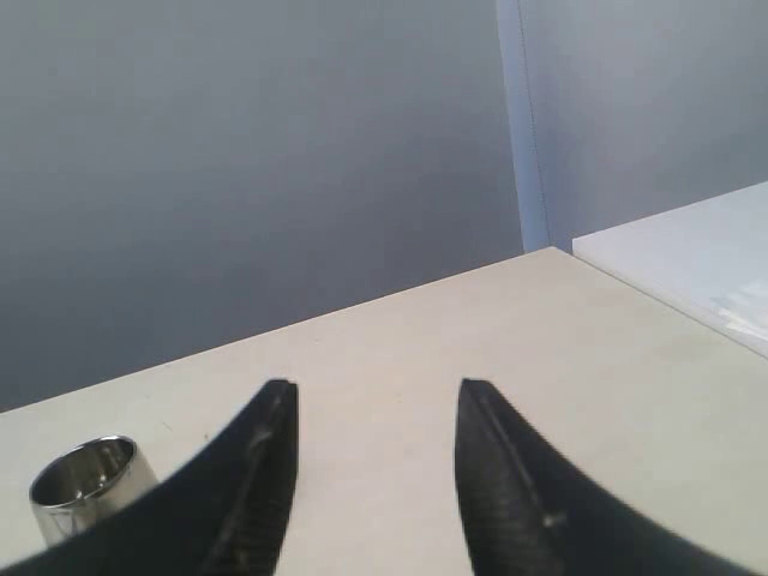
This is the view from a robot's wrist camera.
Find the distance between the cup at (82, 483) and the camera. Give it in cm.
about 40.8cm
Relative to the hand, does the cup at (82, 483) fall on the left or right?
left
